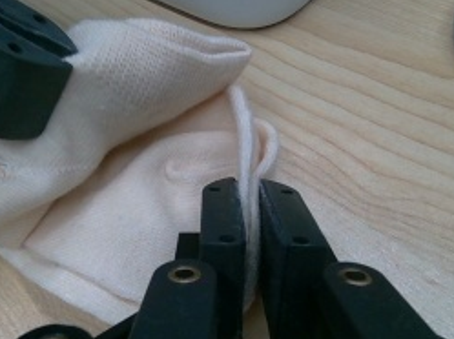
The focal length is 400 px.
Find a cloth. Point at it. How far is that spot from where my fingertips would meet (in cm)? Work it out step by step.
Where the fingertips would meet: at (245, 223), depth: about 11.2 cm
Cloth: at (79, 197), depth: about 10.4 cm
Forward = object depth - fingertip depth = 10.4 - 11.2 = -0.8 cm
Right of the fingertips: about -4.4 cm
Down from the fingertips: about -0.7 cm
Distance = sqrt(forward^2 + right^2 + down^2) = sqrt((-0.8)^2 + (-4.4)^2 + (-0.7)^2) = 4.5 cm
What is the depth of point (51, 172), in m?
0.09
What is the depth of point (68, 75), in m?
0.08
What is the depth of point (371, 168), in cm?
12.5
